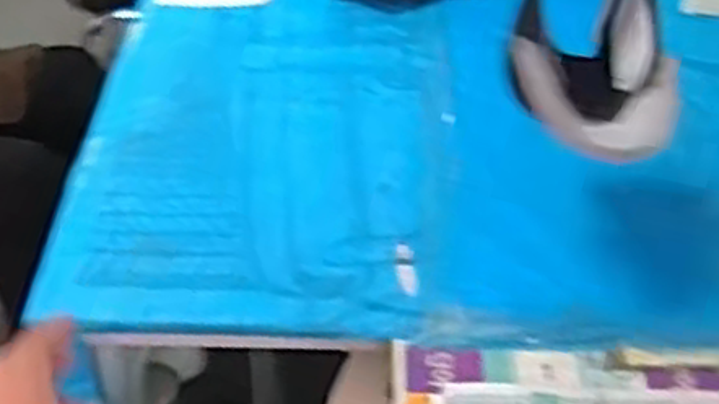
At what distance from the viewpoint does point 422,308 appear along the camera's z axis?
1252 millimetres

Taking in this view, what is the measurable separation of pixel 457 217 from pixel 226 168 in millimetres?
312

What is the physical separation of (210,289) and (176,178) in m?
0.204

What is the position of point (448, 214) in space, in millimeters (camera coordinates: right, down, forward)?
(114, 15, 1417)

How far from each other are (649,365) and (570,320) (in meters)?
0.112

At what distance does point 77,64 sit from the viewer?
1.975 metres

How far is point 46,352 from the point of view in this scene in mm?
608

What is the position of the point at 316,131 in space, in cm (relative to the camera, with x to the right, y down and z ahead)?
(-5.9, -9.7, 150.1)

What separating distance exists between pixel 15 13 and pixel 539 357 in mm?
1710

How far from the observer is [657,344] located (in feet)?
4.085

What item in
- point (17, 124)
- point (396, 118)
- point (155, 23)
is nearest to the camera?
point (396, 118)

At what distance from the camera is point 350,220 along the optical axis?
1.388m

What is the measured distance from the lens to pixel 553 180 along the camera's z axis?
4.847 ft

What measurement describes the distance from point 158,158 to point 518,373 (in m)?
0.571

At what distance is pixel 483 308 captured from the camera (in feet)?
4.261

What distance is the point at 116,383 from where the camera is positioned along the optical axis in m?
1.779

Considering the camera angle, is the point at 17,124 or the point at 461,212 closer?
the point at 461,212

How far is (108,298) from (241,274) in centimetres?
15.8

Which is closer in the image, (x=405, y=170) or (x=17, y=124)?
(x=405, y=170)

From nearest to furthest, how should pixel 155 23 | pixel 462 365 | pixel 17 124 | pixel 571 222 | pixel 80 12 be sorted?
pixel 462 365, pixel 571 222, pixel 155 23, pixel 17 124, pixel 80 12

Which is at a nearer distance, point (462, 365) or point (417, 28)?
point (462, 365)

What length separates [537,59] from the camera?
48.91 inches

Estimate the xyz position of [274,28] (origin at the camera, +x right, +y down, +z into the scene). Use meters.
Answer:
(-0.143, -0.290, 1.837)
